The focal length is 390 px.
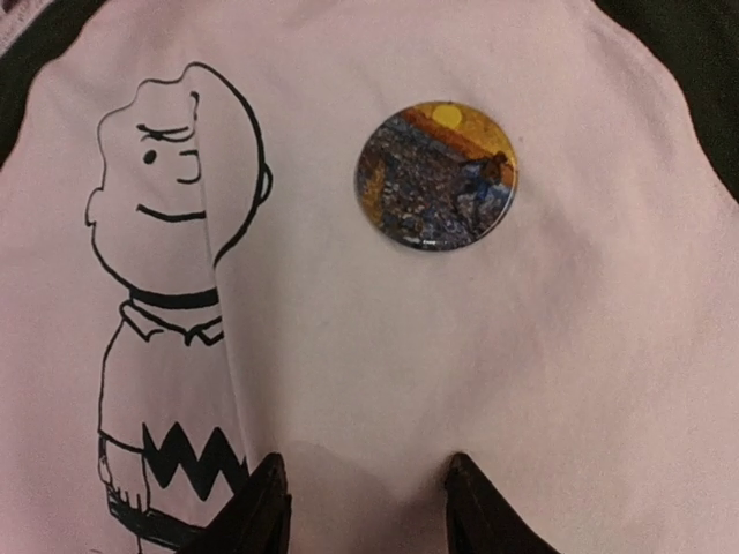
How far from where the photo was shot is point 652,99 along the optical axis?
0.092 metres

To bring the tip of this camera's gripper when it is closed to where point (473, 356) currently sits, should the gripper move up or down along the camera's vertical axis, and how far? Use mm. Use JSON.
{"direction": "up", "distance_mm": 31}

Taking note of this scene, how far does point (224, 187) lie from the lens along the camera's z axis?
11.8 centimetres

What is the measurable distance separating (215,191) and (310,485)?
95 mm

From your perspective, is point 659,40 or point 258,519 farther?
point 659,40

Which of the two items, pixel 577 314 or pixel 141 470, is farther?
pixel 141 470

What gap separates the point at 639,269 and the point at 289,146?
108mm

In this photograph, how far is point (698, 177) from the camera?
87 mm

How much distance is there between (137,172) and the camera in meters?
0.128

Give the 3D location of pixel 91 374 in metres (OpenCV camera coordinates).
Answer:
(-0.105, 0.040, 0.122)

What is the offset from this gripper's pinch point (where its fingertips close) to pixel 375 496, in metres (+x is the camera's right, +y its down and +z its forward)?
(0.002, 0.010, 0.004)

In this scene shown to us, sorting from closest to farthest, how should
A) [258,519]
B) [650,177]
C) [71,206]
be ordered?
[258,519], [650,177], [71,206]

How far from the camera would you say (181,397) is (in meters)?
0.112

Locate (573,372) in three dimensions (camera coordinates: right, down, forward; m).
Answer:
(0.053, 0.026, 0.090)

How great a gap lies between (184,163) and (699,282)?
16.8 centimetres

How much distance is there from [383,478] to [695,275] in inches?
4.13

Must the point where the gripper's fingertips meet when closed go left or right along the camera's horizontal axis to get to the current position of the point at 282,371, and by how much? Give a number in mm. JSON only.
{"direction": "left", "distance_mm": 24}

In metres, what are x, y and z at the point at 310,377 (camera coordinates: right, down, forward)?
(-0.015, 0.029, 0.104)

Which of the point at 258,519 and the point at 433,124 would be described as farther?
the point at 433,124

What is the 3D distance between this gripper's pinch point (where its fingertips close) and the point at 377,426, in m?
0.013

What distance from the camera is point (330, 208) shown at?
0.109 metres

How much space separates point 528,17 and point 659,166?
64 mm

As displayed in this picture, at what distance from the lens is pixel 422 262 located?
0.102 m

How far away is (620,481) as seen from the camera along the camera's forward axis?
0.082m

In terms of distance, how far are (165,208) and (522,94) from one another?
12.1 cm

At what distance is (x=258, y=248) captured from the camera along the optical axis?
113mm

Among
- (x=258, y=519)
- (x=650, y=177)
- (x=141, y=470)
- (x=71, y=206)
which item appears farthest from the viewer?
(x=71, y=206)
